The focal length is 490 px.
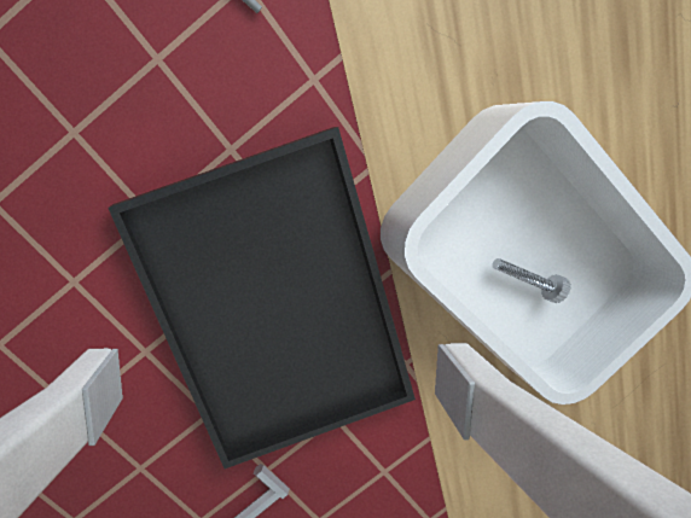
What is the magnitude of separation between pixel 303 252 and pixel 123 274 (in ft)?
0.289

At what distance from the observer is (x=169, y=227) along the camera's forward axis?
223mm

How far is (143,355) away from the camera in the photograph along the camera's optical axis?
238 mm

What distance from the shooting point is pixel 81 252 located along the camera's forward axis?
218 mm

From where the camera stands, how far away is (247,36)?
21.4 cm

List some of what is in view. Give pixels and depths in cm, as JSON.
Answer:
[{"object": "tray", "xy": [269, 296], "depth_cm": 24.3}, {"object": "hex key", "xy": [253, 508], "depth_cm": 27.0}, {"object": "bolt", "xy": [547, 286], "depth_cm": 26.8}]

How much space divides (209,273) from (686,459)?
325 millimetres

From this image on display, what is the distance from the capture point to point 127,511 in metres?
0.258

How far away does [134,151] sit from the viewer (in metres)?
0.213

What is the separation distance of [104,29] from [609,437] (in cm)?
35.6

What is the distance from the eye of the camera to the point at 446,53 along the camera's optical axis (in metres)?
0.237

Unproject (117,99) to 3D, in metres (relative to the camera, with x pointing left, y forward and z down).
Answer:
(0.100, 0.206, -0.070)

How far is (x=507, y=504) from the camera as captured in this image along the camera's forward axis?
31.9 centimetres

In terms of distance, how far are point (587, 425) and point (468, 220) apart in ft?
0.515

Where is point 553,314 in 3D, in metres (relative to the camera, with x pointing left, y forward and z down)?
(-0.112, 0.286, 0.030)
